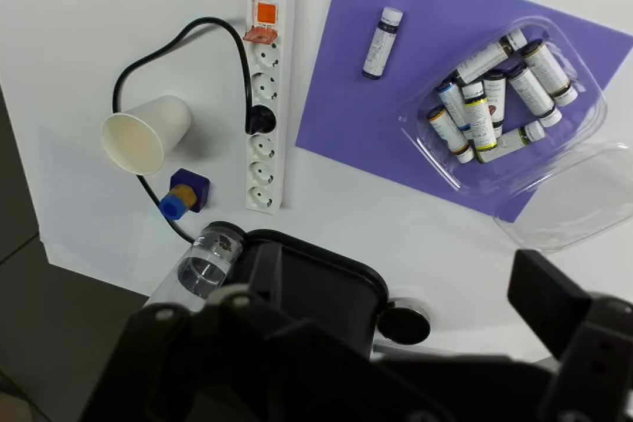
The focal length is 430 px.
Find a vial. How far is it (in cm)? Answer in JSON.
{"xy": [543, 65], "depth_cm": 47.0}
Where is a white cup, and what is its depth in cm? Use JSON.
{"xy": [145, 130], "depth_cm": 57.3}
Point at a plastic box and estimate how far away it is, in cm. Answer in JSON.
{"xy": [575, 186], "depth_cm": 56.3}
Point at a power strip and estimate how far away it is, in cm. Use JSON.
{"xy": [267, 21], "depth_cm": 50.5}
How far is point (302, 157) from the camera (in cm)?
63.7
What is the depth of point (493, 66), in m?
0.484
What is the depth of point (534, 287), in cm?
14.3
